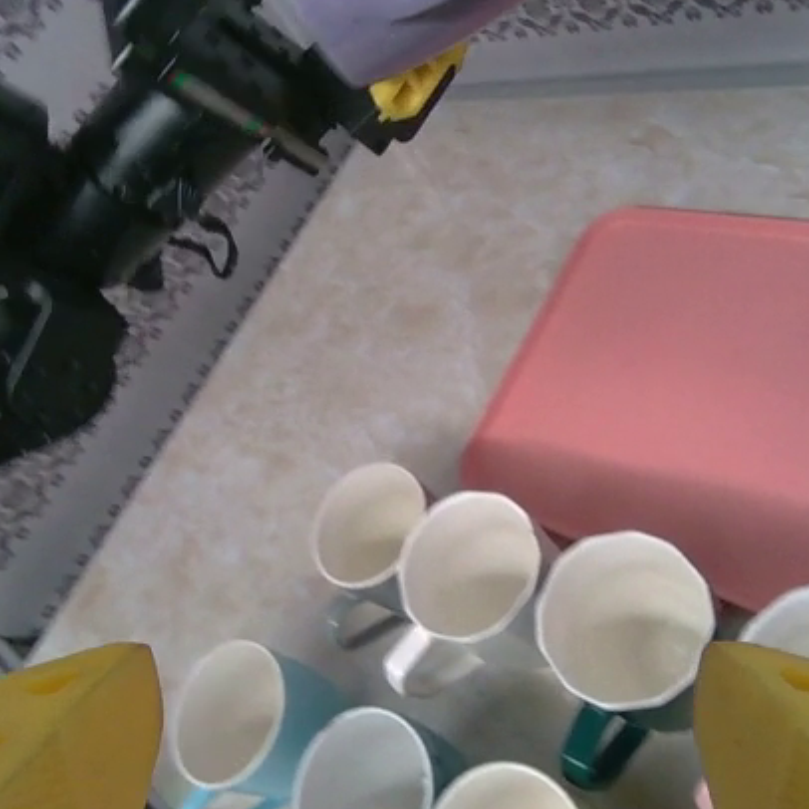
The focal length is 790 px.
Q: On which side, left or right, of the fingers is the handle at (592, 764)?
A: right
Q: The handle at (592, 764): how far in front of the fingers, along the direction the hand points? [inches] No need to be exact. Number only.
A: 7
